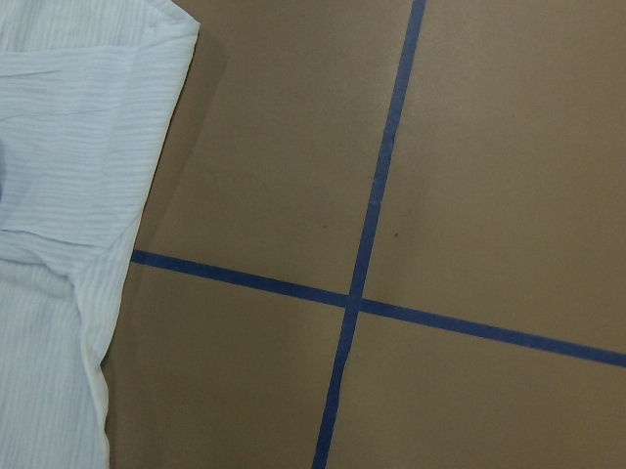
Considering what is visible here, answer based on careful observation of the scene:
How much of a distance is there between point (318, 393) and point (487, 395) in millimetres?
124

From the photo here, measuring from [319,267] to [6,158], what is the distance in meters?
0.25

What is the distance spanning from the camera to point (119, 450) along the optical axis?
329mm

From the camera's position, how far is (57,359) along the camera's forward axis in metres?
0.33

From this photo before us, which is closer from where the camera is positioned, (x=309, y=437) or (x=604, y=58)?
(x=309, y=437)

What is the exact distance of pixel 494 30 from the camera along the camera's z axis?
0.35m

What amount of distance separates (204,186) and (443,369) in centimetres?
22.5

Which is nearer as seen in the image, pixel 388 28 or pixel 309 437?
pixel 309 437

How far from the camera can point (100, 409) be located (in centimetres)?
31.3

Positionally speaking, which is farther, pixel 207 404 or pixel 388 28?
pixel 388 28

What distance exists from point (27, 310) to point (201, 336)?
13.1cm

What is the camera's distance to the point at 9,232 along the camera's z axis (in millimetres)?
337

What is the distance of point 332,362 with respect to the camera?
33.4 cm

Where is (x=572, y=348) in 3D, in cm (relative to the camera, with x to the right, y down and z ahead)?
(19.2, 8.6, 33.5)

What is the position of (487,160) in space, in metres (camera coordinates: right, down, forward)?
(0.132, -0.055, 0.345)

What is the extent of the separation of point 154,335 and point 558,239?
312 millimetres

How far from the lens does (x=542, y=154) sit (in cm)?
34.6

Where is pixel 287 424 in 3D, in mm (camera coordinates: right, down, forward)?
(-20, 140, 331)

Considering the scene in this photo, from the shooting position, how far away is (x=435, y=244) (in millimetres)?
341

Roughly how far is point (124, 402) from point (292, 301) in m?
0.14

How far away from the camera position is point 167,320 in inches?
13.26
